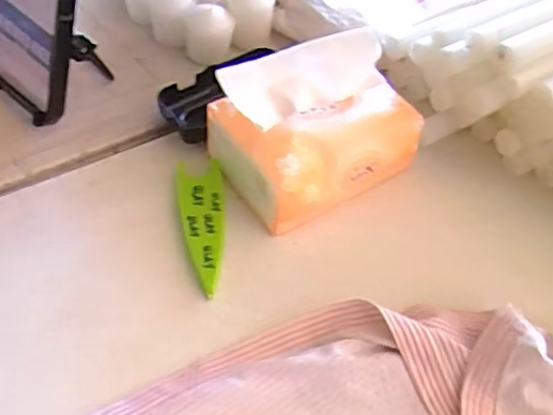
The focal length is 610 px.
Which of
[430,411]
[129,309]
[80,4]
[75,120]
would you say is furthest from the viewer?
[80,4]

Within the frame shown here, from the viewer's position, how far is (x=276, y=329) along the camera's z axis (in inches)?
14.37

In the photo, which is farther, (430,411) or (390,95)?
(390,95)

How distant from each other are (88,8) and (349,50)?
0.848 ft

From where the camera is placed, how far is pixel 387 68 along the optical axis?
1.704 feet

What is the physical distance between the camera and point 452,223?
0.43 meters

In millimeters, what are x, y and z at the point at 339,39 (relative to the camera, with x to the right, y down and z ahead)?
(45, -120, 434)

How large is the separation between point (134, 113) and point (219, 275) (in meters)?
0.16

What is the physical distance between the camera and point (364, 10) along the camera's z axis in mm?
531

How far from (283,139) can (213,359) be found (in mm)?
140

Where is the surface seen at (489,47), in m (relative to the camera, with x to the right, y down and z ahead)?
(0.142, -0.107, 0.404)

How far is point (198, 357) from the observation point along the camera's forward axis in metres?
0.36

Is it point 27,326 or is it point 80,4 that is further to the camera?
point 80,4

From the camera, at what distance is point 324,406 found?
1.098 feet

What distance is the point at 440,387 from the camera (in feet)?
1.12

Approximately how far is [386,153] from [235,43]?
184mm

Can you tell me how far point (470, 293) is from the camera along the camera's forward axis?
0.39 m

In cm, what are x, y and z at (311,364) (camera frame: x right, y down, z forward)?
(2.0, 8.7, 33.9)

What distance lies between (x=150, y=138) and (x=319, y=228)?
147 millimetres

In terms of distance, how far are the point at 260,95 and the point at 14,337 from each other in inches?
8.24

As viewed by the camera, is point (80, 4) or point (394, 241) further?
point (80, 4)

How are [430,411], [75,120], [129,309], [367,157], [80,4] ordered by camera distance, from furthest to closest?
[80,4], [75,120], [367,157], [129,309], [430,411]

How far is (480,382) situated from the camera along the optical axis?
336mm
